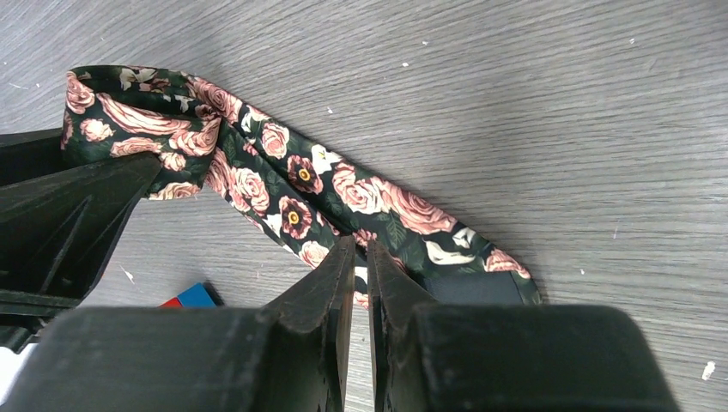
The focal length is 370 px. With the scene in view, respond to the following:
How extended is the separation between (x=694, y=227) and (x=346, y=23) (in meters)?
0.154

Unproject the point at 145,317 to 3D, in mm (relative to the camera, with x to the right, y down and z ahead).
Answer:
(-20, 10, 34)

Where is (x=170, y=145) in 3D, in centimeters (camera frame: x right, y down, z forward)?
(-10.2, -3.2, 19.3)

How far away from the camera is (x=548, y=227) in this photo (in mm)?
149

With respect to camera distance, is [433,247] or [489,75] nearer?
[489,75]

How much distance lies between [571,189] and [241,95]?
0.565 ft

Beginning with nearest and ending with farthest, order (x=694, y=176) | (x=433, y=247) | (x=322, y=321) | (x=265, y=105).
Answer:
(x=322, y=321), (x=694, y=176), (x=433, y=247), (x=265, y=105)

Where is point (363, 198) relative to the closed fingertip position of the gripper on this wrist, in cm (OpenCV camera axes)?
(0.2, -2.1, 3.2)

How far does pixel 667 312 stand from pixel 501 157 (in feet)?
0.275

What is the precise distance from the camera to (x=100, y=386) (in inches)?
1.18

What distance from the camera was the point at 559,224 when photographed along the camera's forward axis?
146 millimetres

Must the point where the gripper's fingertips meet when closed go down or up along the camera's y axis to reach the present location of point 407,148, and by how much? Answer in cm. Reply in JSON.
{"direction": "up", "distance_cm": 4.3}

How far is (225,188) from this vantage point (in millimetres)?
229

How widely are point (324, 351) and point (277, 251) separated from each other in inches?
7.04

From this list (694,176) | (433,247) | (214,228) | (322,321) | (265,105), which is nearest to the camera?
(322,321)

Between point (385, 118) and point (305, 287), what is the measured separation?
0.099 m

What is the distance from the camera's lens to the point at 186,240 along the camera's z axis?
0.940 feet

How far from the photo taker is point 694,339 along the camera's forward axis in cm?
13.5

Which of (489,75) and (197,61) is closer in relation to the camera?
(489,75)

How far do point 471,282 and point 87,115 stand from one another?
190 mm

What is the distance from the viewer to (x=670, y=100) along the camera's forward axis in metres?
0.117

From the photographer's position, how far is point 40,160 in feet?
0.589

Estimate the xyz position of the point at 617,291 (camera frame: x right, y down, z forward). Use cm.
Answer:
(9.8, 3.3, 14.3)

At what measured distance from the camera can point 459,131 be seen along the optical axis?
6.06 inches

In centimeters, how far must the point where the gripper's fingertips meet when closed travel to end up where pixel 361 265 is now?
4.6

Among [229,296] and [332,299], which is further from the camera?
[229,296]

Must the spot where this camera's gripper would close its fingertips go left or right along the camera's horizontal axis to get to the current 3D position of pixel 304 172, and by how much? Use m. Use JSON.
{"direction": "left", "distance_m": 0.029}
